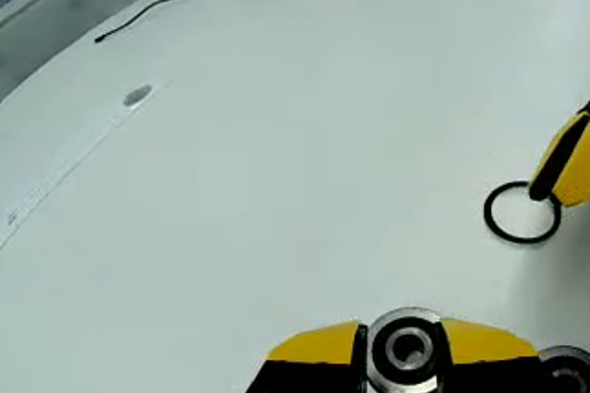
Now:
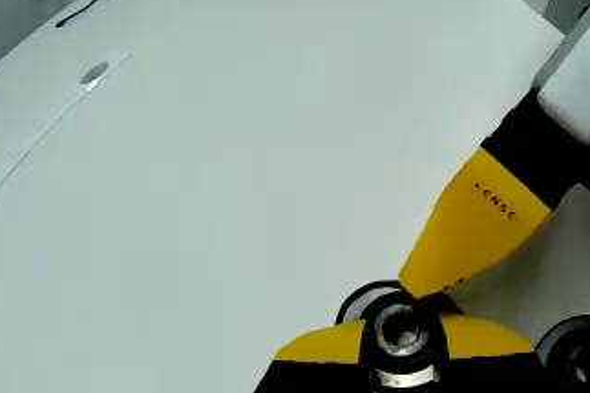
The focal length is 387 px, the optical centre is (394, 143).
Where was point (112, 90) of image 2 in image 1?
[156, 110]
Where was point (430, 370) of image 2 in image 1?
[434, 379]
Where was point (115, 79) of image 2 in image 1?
[159, 100]
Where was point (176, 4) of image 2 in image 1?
[215, 29]
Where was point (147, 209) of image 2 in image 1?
[192, 230]
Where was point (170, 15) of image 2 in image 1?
[210, 40]
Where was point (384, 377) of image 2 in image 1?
[390, 386]
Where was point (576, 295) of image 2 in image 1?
[568, 325]
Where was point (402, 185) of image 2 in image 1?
[423, 220]
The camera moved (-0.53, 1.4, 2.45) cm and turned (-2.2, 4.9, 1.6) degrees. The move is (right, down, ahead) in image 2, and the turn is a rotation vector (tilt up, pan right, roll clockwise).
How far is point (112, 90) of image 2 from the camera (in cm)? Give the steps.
In image 1: (156, 110)
Lens distortion: too large to triangulate
Depth by eye ~ 29.9 cm
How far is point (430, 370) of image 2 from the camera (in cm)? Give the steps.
In image 1: (434, 379)
Lens distortion: too large to triangulate
Depth by eye ~ 11.0 cm
